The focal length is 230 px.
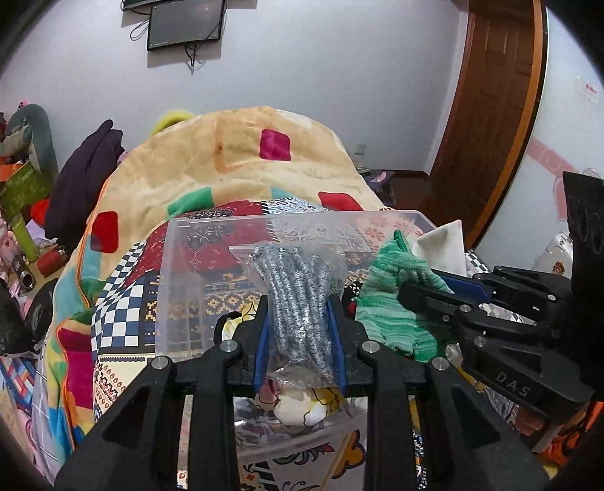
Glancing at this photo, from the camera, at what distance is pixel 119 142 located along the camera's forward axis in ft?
1.760

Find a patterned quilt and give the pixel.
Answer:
(125, 287)

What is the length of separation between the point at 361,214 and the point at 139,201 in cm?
46.5

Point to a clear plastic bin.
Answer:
(177, 287)

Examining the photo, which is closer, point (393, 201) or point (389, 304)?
point (389, 304)

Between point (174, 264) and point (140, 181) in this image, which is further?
point (140, 181)

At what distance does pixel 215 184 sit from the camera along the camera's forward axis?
43.4 cm

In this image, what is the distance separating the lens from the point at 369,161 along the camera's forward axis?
176.5 cm

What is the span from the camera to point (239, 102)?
1.138 metres

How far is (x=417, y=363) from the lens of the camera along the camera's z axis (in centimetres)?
7.0

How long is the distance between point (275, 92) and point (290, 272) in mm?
1399

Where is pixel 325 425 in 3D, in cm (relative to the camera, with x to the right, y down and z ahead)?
(1.6, 13.1, 12.9)

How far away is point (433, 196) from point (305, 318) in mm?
2169

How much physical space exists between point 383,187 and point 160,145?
4.237 ft

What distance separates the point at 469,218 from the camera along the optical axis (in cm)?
160.2

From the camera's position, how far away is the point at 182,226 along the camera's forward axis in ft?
0.516

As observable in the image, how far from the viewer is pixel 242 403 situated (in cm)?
13.5

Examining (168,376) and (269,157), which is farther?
(269,157)

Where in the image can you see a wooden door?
(490, 113)

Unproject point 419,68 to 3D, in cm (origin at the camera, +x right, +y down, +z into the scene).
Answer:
(93.0, -138.9, 126.1)

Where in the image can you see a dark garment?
[87, 178]

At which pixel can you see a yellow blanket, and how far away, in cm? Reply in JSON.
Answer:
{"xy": [234, 162], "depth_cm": 51.9}
